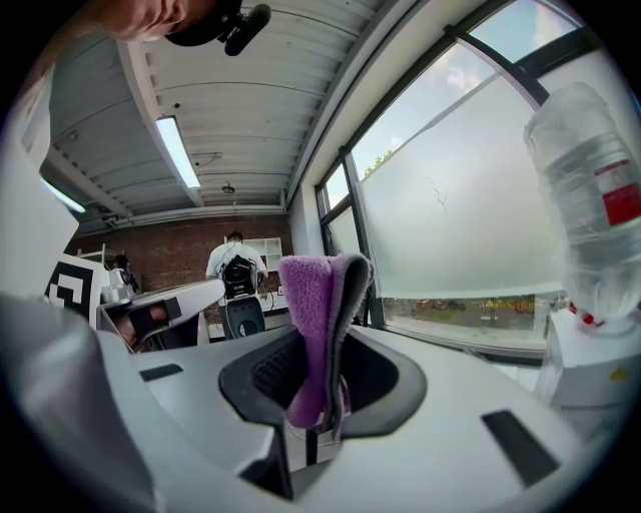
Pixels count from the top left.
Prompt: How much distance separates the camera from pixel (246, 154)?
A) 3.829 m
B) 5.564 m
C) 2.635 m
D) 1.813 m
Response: D

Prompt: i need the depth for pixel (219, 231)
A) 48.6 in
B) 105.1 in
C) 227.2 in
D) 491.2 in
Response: B

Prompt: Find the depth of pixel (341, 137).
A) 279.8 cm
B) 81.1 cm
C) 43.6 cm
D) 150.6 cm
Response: D

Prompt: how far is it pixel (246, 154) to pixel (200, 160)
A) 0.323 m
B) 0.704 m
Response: B

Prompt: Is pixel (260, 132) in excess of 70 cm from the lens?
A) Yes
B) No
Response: A

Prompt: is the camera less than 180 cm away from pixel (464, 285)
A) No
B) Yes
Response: B

